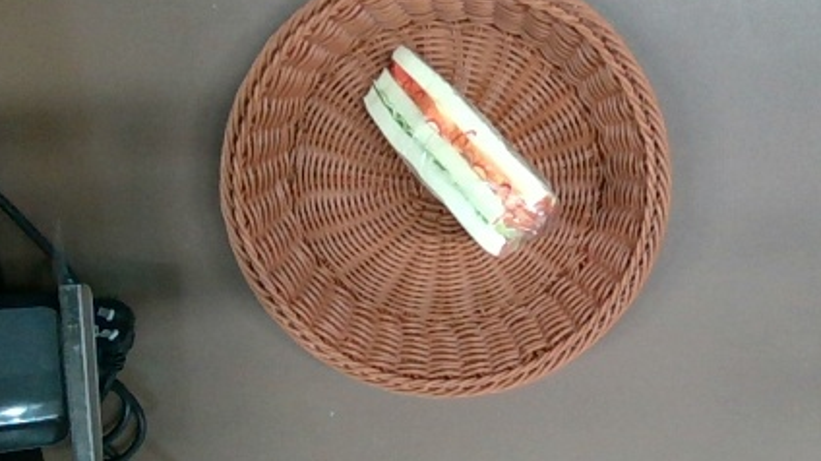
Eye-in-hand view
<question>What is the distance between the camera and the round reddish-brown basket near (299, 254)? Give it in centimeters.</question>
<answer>53.7 cm</answer>
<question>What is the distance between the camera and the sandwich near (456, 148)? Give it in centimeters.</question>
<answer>43.6 cm</answer>
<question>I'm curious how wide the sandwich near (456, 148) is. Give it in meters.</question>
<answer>0.052 m</answer>
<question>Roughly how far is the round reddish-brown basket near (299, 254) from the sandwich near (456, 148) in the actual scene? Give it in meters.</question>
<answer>0.162 m</answer>
